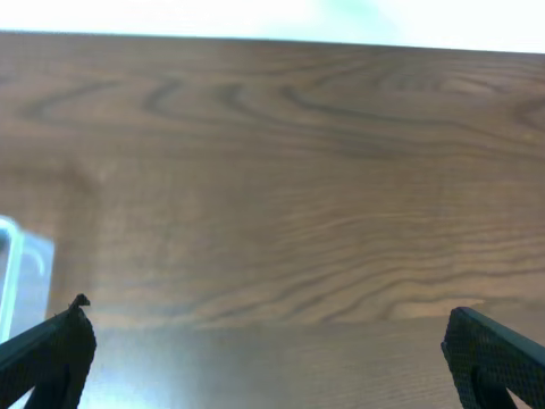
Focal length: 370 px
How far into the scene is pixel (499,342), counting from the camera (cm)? 7.5 cm
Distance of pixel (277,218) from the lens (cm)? 43.1 cm
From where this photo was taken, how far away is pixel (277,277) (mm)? 419 mm
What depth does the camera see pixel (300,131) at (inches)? 17.9 in
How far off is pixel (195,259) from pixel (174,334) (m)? 0.083 m
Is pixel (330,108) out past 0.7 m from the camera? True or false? false
